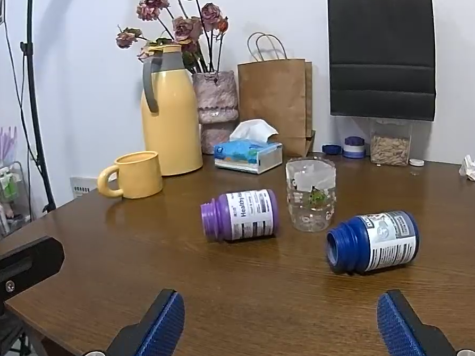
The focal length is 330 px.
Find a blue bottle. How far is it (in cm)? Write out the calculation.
Position in the image: (372, 242)
Opposite edges: (368, 214), (376, 271)
Size in pixels = sqrt((376 - 368)**2 + (271 - 214)**2) = 58 px
Actual size ~ 6.4 cm
Depth = focal length * actual size / size in pixels = 330 * 6.4 / 58 = 36.4 cm
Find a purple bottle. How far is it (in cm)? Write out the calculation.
Position in the image: (239, 215)
Opposite edges: (201, 221), (276, 211)
Size in pixels = sqrt((276 - 201)**2 + (221 - 211)**2) = 76 px
Actual size ~ 9.9 cm
Depth = focal length * actual size / size in pixels = 330 * 9.9 / 76 = 43.0 cm
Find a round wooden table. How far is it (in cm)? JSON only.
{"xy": [286, 323], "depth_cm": 29.1}
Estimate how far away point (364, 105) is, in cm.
71.7
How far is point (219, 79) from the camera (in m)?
0.826
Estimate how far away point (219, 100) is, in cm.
84.9
